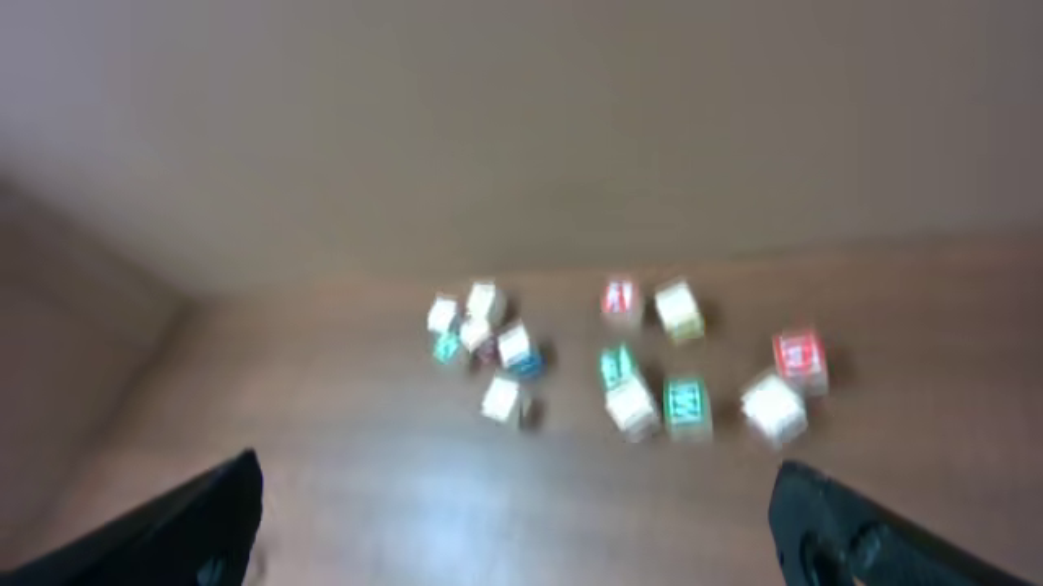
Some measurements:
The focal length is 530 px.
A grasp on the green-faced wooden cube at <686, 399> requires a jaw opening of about 3.1 centimeters.
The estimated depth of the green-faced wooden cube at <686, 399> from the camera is 39.5 centimeters.
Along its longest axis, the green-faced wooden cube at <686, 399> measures 4.9 centimeters.
